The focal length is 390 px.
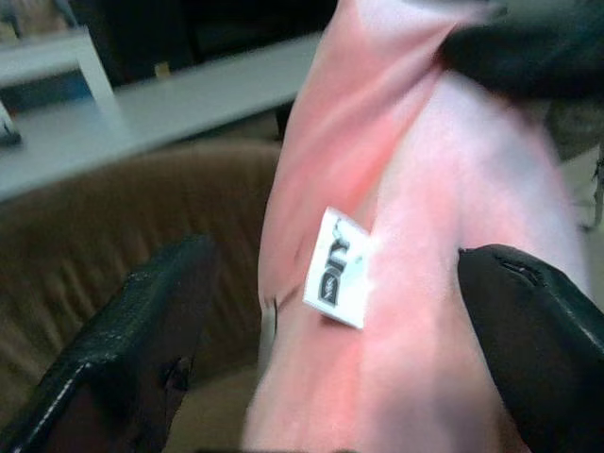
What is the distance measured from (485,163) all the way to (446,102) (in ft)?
0.095

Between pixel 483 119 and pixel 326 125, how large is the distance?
0.064 m

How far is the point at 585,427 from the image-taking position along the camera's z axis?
2.40 inches

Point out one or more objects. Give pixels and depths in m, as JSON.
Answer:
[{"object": "small white tag", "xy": [337, 269], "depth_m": 0.098}]

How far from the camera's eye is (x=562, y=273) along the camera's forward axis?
0.076 meters

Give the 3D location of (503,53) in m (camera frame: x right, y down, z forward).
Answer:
(0.071, -0.062, 0.137)

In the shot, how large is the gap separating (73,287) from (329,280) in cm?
57.1

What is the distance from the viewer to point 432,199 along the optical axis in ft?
0.382

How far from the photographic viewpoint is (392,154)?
0.439 ft

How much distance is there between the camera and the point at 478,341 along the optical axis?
0.092 m

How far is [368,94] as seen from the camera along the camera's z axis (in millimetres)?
156

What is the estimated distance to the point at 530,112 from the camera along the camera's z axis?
0.146 metres

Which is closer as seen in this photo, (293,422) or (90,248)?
(293,422)

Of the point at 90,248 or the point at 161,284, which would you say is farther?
the point at 90,248

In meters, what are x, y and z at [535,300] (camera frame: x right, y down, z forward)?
(0.043, 0.014, 0.071)

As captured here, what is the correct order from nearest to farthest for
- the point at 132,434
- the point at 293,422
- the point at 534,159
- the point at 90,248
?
the point at 132,434 < the point at 293,422 < the point at 534,159 < the point at 90,248

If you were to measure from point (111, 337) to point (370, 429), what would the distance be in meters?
0.055

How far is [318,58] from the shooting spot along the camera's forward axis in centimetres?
19.4
